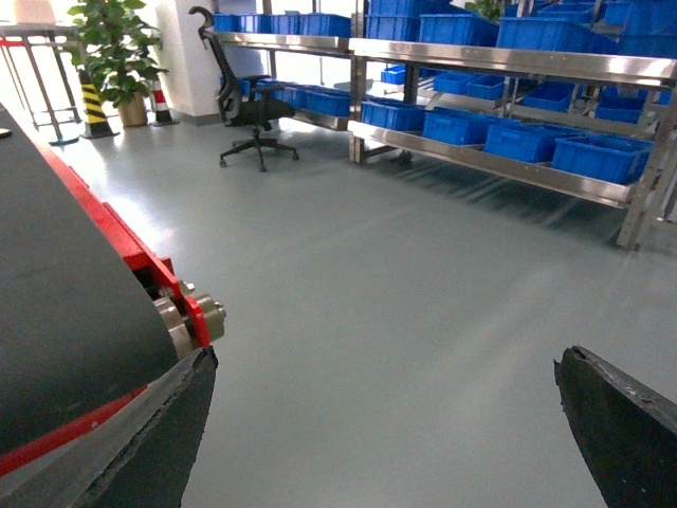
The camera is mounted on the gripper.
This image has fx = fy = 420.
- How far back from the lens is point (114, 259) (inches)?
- 22.2 inches
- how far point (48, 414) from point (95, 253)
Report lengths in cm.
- 24.5 centimetres
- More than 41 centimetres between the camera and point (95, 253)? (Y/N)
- Y
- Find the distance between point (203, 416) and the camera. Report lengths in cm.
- 9.4 centimetres
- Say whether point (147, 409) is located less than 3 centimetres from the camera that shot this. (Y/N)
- N
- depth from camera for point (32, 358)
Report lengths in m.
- 0.407 metres
